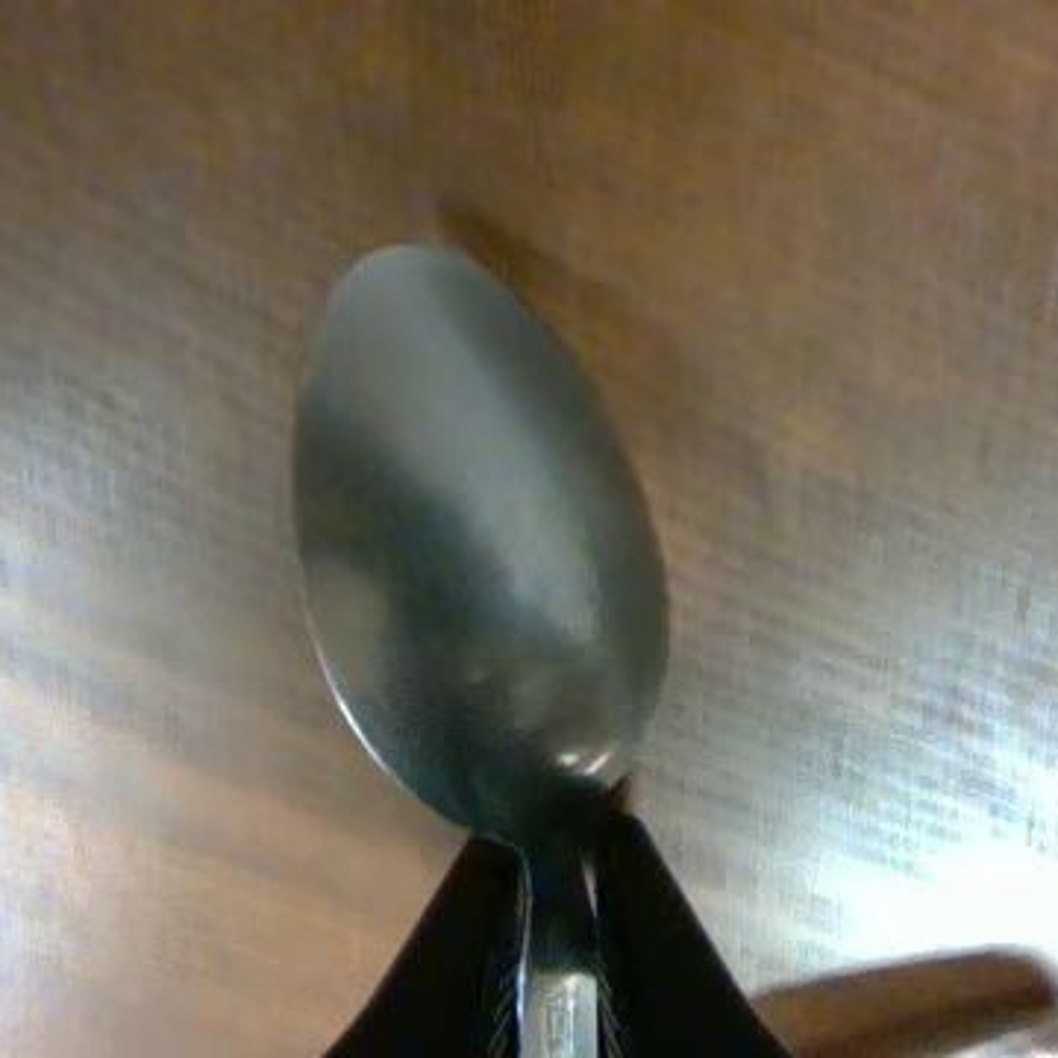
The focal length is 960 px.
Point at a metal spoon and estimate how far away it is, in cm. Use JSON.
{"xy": [480, 545], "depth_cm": 8.1}
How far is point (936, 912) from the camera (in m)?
0.099
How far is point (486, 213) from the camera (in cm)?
7.2
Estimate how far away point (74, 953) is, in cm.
11.3
